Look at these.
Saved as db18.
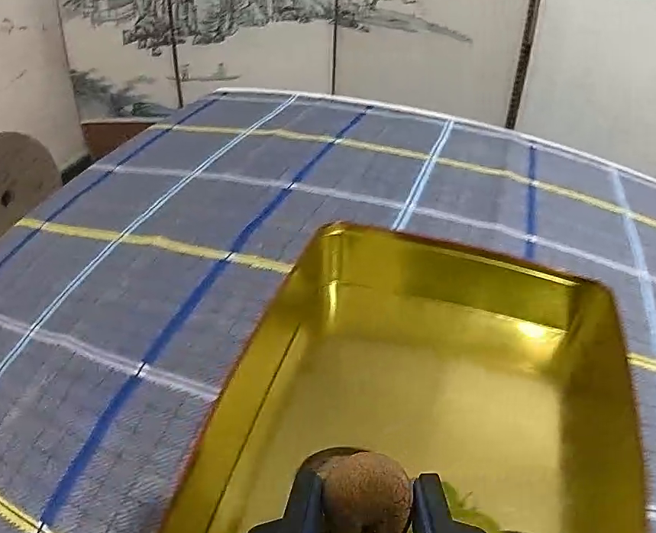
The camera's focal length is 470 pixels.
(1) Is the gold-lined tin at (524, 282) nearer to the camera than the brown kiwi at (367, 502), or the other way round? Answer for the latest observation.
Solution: brown kiwi
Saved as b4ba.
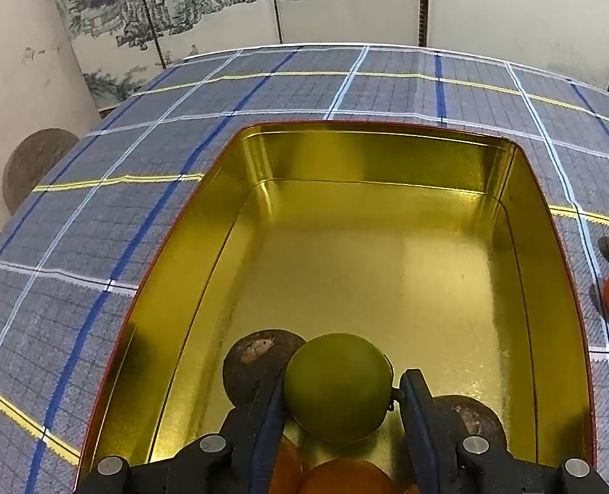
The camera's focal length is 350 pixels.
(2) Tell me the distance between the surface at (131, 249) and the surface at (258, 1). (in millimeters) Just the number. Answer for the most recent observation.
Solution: 1025
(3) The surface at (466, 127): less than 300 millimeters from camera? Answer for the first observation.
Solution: no
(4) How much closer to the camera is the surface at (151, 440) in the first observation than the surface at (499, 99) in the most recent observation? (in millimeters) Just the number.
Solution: 103
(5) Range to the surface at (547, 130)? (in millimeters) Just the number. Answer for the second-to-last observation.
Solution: 816
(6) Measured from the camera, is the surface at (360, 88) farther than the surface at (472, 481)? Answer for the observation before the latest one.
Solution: yes
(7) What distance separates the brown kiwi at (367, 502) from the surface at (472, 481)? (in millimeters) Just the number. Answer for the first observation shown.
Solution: 122
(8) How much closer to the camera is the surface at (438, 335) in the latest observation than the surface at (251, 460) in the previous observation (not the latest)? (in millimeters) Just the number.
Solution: 48
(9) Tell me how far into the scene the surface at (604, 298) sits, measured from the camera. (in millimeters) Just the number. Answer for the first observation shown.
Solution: 234
